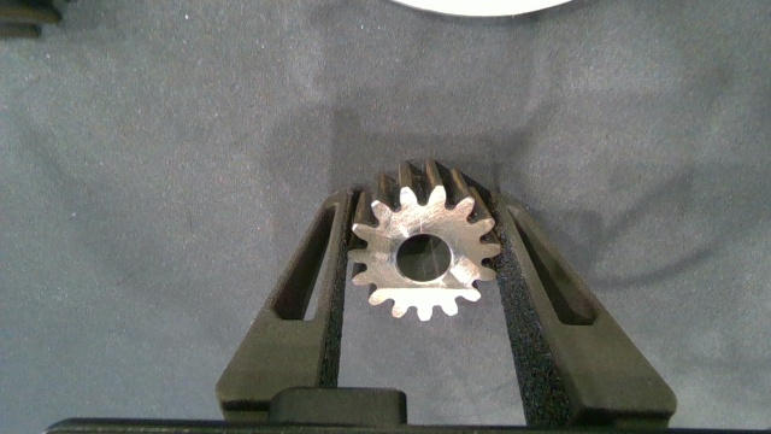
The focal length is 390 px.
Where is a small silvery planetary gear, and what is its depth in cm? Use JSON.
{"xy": [429, 240], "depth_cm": 11.9}
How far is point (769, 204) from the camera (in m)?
0.125
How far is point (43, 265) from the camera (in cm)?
13.8
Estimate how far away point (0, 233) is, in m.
0.133
